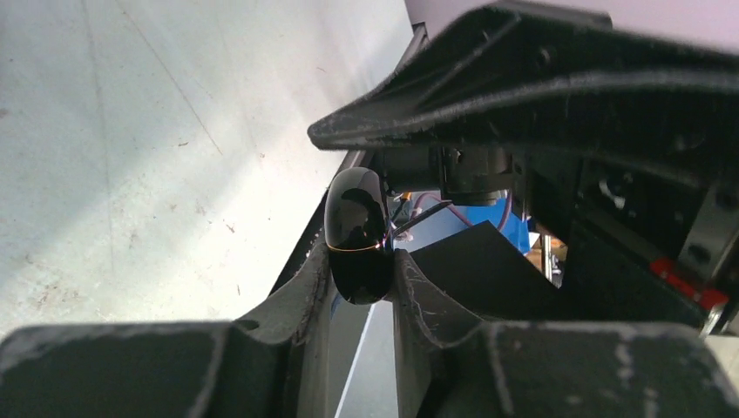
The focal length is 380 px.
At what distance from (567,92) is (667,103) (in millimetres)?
21

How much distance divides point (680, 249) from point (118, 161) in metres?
0.229

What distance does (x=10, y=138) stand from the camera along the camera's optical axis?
14.1 cm

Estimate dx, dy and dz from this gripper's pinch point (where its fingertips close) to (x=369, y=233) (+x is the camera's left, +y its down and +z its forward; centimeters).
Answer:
(-0.1, -1.0, -2.9)

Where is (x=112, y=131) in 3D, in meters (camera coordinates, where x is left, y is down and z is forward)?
(0.122, -0.037, 0.174)

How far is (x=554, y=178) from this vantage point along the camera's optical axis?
153 millimetres

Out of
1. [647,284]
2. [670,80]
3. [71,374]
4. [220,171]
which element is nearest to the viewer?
[71,374]

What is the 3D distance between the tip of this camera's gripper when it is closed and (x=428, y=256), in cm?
5.1

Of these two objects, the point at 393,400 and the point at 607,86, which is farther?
the point at 393,400

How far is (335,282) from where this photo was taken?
125mm

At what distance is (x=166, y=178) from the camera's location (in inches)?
7.79

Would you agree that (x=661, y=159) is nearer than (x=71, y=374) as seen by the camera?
No

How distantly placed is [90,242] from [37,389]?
0.165 metres

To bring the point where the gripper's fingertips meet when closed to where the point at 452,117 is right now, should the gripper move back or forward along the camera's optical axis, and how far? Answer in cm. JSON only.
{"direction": "back", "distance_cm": 4.2}

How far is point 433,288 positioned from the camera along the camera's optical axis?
10.1 cm

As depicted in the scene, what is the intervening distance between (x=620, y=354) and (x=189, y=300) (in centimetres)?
21.6

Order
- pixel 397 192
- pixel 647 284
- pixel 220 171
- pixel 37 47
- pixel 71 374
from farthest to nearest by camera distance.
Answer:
pixel 397 192
pixel 220 171
pixel 37 47
pixel 647 284
pixel 71 374

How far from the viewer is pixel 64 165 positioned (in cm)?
15.6

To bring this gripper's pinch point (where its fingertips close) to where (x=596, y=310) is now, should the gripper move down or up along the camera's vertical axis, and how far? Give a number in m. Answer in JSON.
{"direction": "down", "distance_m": 0.023}

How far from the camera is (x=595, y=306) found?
0.488 feet

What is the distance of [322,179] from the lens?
33.3 cm

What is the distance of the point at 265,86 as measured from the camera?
0.885ft

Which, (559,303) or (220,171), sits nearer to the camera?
(559,303)

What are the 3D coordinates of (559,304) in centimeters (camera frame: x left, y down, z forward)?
(-7.9, 4.0, 15.7)

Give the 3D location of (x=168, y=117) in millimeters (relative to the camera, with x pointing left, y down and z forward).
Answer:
(109, -50, 200)

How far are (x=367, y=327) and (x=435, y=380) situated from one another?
344 mm

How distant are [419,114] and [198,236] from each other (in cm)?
15.6
